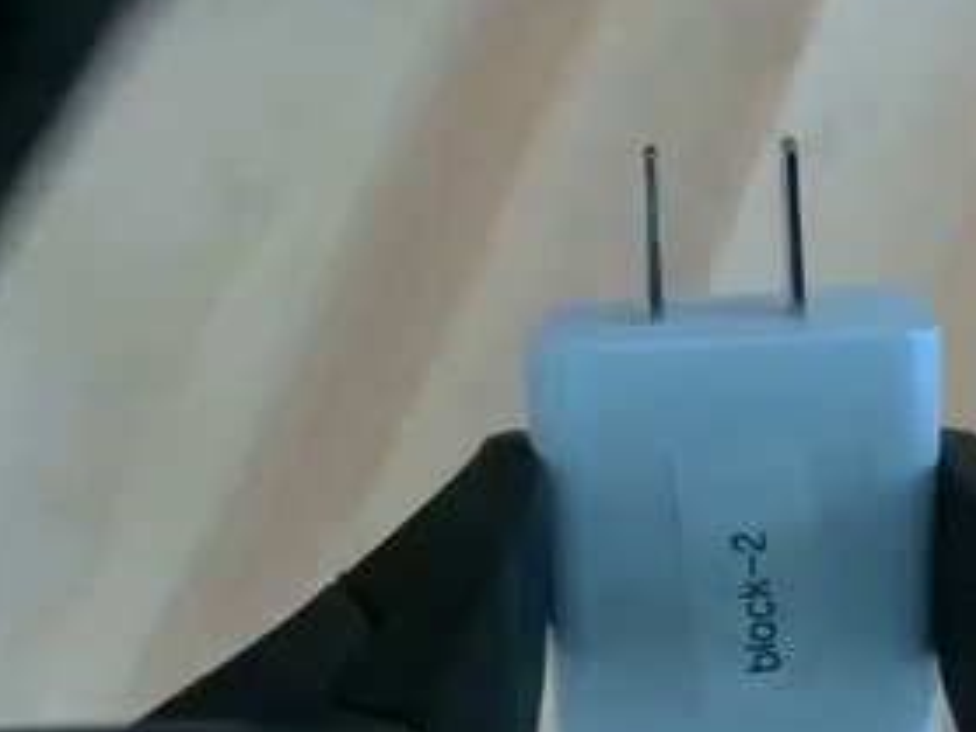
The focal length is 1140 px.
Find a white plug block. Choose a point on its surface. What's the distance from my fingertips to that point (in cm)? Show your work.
Where the fingertips would meet: pixel (758, 494), depth: about 10.9 cm
White plug block: pixel (739, 555), depth: about 9.7 cm
Ahead = object depth - fingertip depth = 9.7 - 10.9 = -1.2 cm
Right of the fingertips: about -0.3 cm
Down from the fingertips: about 0.3 cm
Total distance = sqrt(ahead^2 + right^2 + down^2) = sqrt((-1.2)^2 + (-0.3)^2 + 0.3^2) = 1.3 cm
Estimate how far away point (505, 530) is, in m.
0.083
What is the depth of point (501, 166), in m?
0.232
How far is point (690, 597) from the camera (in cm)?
9.7
